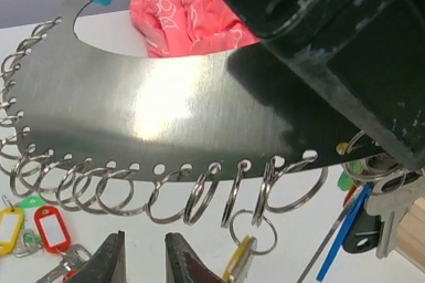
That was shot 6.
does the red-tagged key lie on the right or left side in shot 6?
left
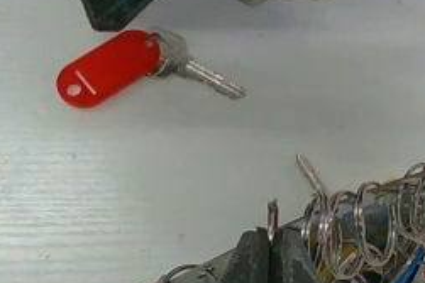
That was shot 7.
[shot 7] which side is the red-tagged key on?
left
